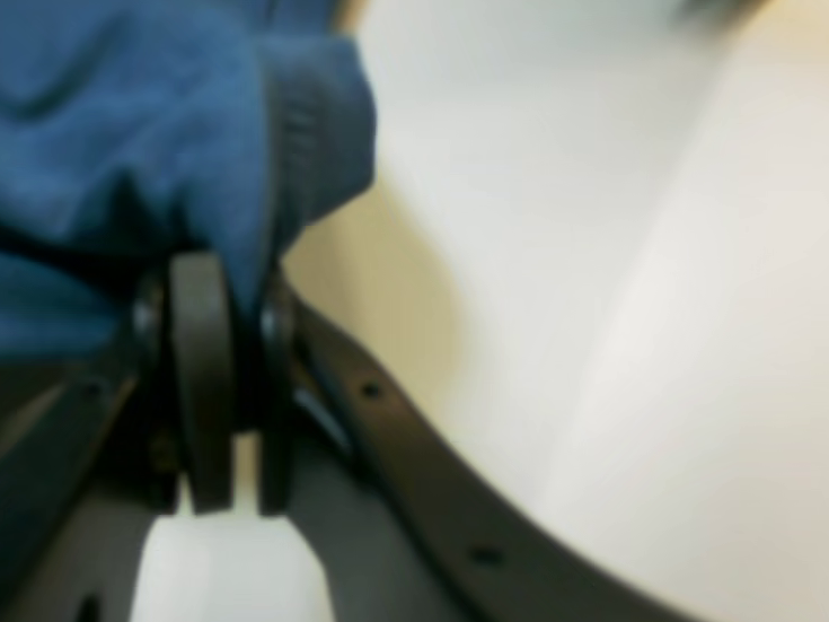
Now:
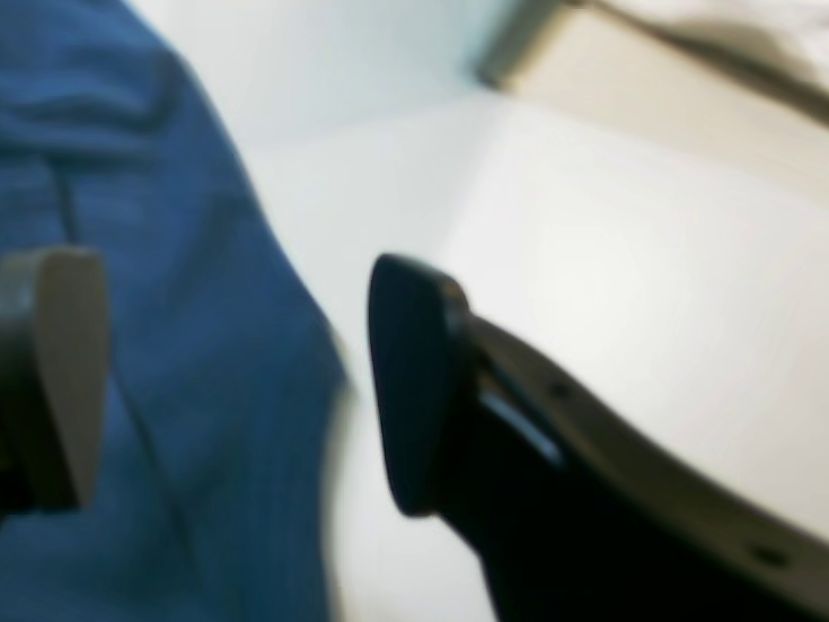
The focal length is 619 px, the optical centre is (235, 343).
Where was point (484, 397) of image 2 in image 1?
on the gripper
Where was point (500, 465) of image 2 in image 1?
on the gripper
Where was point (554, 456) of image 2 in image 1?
on the gripper
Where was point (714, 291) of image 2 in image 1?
out of view
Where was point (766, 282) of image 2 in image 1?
out of view
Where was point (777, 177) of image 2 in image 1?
out of view
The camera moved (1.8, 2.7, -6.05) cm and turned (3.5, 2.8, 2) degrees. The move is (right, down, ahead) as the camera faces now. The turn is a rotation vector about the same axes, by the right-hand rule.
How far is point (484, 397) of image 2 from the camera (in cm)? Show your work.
Same point in image 1: it moves with the camera, so can't triangulate
Depth by eye ≈ 7.9 cm
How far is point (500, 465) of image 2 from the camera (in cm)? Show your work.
Same point in image 1: it moves with the camera, so can't triangulate
Depth by eye ≈ 7.8 cm
